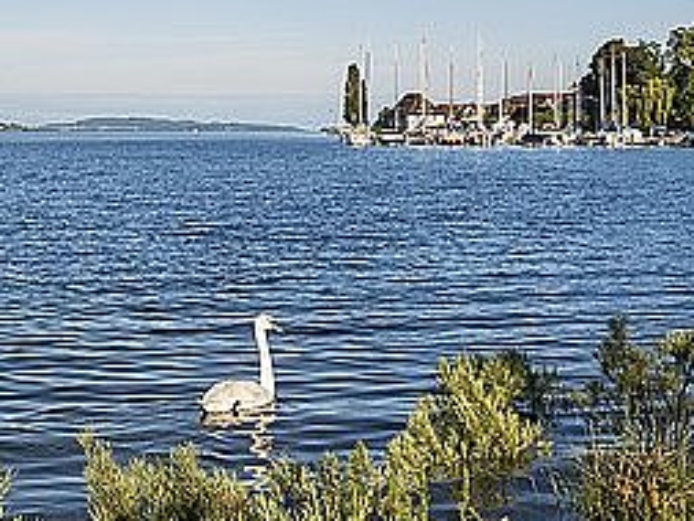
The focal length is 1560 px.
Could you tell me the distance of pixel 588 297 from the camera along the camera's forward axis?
35.2m

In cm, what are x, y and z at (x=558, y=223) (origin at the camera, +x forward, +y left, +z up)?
(5972, -793, 142)

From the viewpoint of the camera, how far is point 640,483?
1416 centimetres

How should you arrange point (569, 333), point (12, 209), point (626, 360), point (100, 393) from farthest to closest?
point (12, 209)
point (569, 333)
point (100, 393)
point (626, 360)

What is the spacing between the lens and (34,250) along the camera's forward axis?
48244 mm

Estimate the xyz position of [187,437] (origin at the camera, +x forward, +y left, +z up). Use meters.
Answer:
(19.20, 1.96, -2.18)

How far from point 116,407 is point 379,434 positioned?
401 cm

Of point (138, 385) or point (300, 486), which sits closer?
point (300, 486)

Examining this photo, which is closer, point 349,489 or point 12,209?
point 349,489

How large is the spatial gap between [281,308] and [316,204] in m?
45.2

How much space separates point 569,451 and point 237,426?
443cm

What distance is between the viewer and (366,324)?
30.3 m

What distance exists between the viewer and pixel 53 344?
27637mm

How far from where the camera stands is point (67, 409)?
21025 mm

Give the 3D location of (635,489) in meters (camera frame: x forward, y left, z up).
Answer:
(14.18, -2.53, -2.01)

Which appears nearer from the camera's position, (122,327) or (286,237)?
(122,327)

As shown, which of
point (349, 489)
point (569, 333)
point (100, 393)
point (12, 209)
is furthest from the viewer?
point (12, 209)

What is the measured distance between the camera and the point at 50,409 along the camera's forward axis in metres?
21.0

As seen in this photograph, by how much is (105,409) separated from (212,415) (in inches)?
78.0

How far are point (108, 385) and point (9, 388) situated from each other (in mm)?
1474

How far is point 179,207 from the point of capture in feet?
251

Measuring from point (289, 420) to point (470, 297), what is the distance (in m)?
15.4

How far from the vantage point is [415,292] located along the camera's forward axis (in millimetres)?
36290
